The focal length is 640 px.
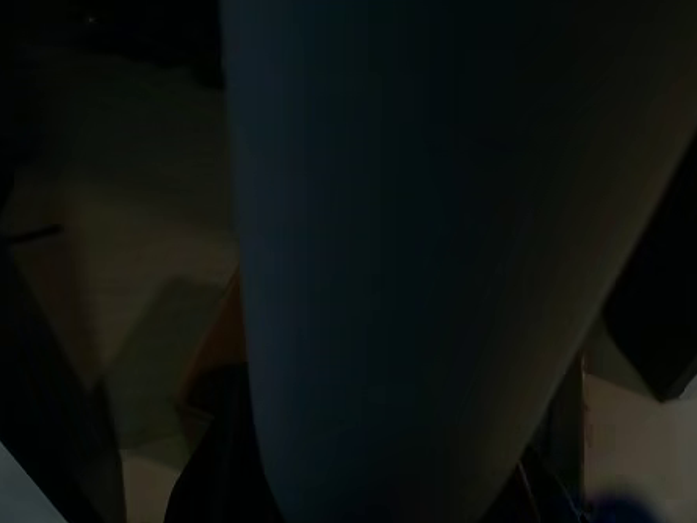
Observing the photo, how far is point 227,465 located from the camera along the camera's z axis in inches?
2.74

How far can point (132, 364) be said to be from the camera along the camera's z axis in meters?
0.884

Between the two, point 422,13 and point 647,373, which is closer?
point 422,13

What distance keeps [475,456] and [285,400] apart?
19mm

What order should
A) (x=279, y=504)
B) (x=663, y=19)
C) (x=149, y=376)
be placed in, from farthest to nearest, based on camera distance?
(x=149, y=376), (x=279, y=504), (x=663, y=19)

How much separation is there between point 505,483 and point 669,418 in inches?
36.50

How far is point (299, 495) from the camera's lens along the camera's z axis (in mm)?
65

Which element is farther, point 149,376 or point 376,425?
point 149,376

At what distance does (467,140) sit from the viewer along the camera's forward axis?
0.161 ft

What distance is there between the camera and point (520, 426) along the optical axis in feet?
0.204

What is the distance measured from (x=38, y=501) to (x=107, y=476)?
137 millimetres

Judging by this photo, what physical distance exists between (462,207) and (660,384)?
3.093 feet

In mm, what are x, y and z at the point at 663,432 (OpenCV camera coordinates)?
(423, 231, 858)

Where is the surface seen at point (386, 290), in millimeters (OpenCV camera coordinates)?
(3, 2, 54)

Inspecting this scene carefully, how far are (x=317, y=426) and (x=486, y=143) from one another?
0.030m

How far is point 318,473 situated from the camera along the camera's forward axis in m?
0.062

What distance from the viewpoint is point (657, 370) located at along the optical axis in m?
0.880

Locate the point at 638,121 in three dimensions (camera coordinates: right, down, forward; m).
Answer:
(0.022, -0.011, 0.049)

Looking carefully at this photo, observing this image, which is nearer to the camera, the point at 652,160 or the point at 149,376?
the point at 652,160

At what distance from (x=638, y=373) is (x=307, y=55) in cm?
98.1

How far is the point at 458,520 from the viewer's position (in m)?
0.067

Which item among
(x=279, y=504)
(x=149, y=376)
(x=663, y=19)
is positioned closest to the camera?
(x=663, y=19)

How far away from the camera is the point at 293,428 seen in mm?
61
